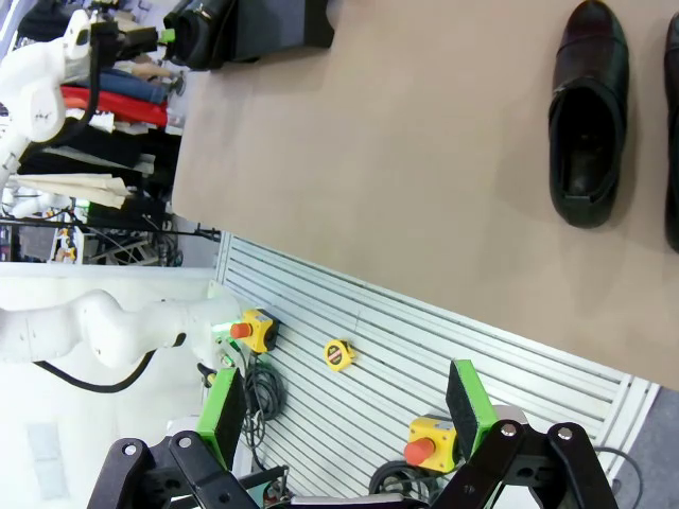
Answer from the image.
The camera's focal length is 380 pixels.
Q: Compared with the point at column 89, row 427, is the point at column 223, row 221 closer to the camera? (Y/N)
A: Y.
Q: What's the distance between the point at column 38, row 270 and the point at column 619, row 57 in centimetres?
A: 211.2 centimetres.
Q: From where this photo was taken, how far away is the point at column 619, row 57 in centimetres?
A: 27.4 centimetres.
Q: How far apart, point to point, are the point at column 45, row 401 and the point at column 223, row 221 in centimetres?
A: 148.1 centimetres.
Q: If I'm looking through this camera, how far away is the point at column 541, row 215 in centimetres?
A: 38.8 centimetres.
